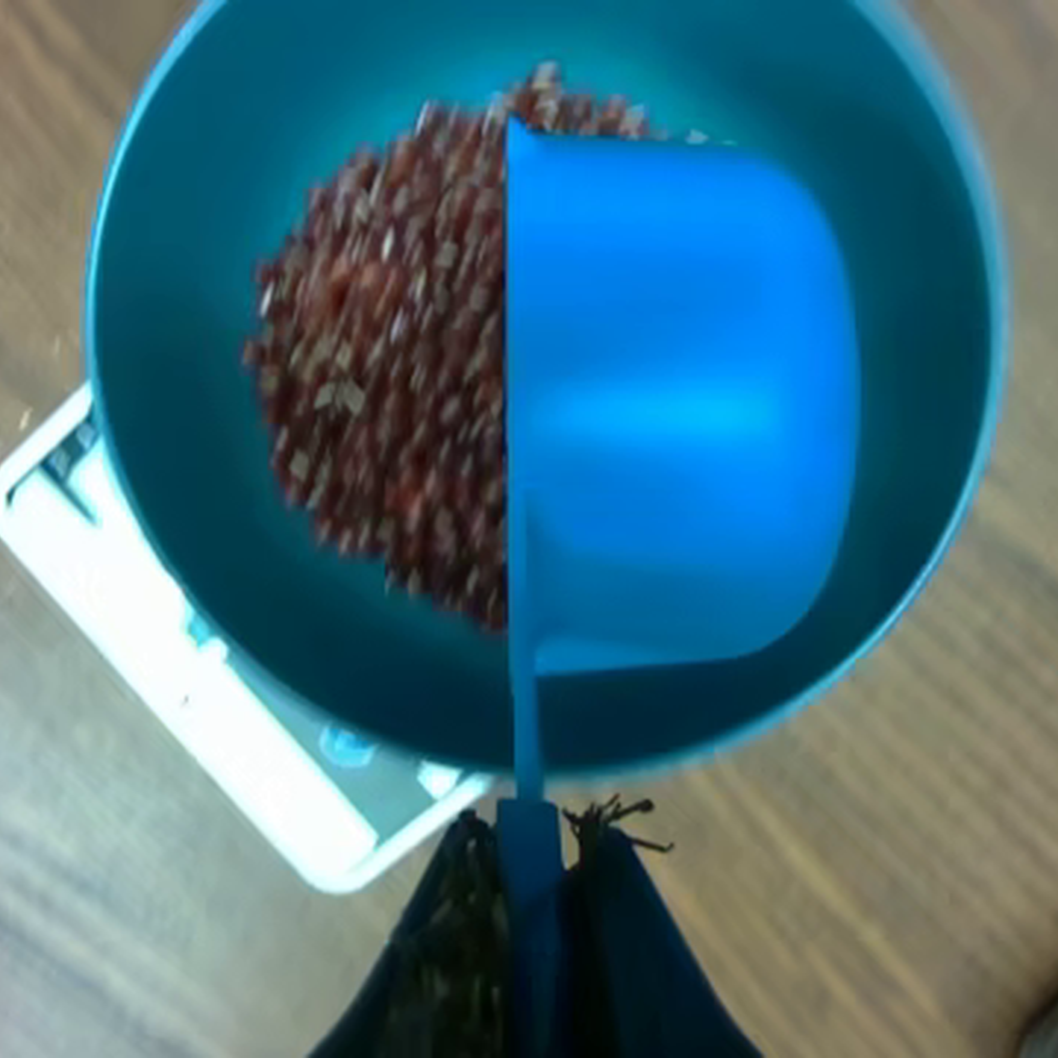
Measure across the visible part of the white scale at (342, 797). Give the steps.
Actual size ≈ 15.4 cm
Opposite edges: (13, 453), (414, 846)
Size in pixels = sqrt((414 - 13)^2 + (846 - 453)^2) = 561 px
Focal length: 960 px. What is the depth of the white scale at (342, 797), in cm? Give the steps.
Distance from the camera = focal length * actual size / size in pixels = 960 * 15.4 / 561 = 26.4 cm
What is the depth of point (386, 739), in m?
0.18
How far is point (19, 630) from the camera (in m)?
0.28
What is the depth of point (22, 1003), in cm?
28.4
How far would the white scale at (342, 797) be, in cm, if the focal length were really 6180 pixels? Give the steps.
Distance from the camera = focal length * actual size / size in pixels = 6180 * 15.4 / 561 = 169.6 cm
